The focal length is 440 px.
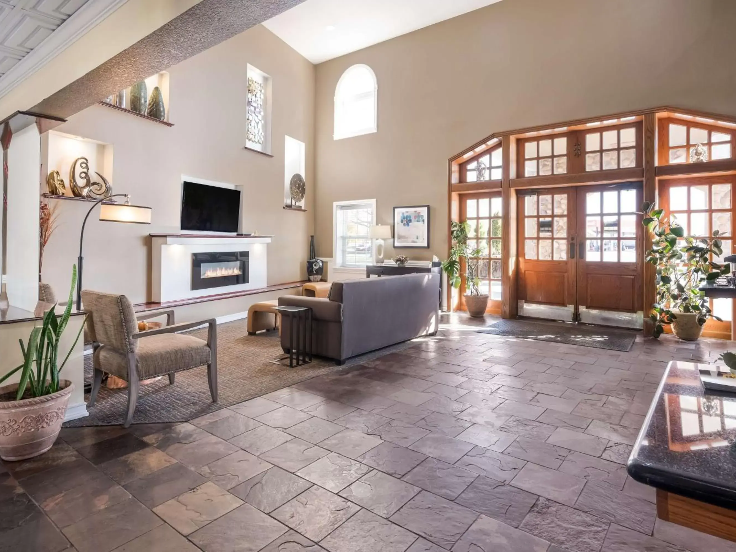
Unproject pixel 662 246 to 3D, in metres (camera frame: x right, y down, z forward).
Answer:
(3.74, -0.37, 5.60)

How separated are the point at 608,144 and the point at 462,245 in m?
2.56

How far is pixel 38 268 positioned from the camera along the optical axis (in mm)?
3163

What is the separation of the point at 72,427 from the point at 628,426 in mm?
3576

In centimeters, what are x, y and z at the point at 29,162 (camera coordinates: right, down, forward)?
(-251, -85, 324)

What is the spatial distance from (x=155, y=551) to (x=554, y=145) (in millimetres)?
6999

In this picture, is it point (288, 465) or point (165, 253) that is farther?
point (165, 253)

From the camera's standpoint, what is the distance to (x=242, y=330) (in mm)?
6038

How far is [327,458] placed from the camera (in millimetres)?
2405

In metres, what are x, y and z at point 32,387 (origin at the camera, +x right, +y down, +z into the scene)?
(-1.91, 0.63, 2.48)

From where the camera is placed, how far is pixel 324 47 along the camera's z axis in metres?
8.48

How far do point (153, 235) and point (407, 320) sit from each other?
11.4 feet

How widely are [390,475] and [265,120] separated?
7.17m

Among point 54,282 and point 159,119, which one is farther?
point 159,119

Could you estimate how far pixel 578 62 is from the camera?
20.8 feet

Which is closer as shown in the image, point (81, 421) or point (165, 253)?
point (81, 421)

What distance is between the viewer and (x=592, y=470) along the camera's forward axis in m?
2.28

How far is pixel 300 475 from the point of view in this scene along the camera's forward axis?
7.29 feet

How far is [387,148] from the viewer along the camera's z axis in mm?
8260

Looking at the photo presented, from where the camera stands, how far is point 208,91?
6.62 meters

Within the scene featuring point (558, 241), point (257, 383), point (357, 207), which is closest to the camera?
point (257, 383)

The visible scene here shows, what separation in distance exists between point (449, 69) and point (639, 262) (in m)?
4.37

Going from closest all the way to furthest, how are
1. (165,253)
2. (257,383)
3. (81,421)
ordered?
(81,421), (257,383), (165,253)
